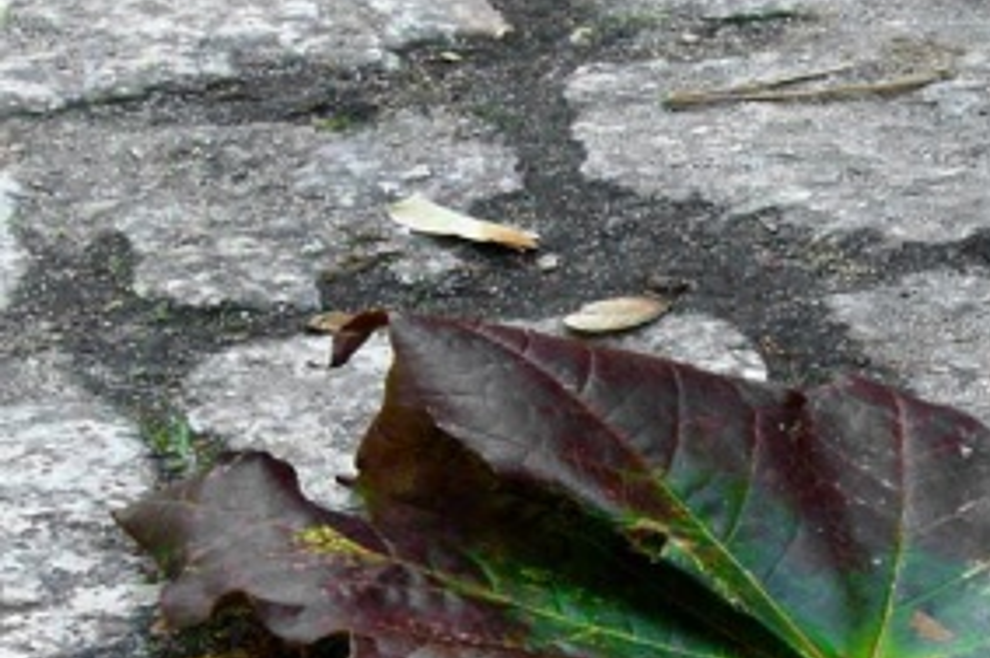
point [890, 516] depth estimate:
54.2 cm
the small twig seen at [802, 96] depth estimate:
73.6 cm
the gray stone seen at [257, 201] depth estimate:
68.9 cm
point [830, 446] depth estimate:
54.8 cm
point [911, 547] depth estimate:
53.9 cm
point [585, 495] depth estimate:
52.1 cm
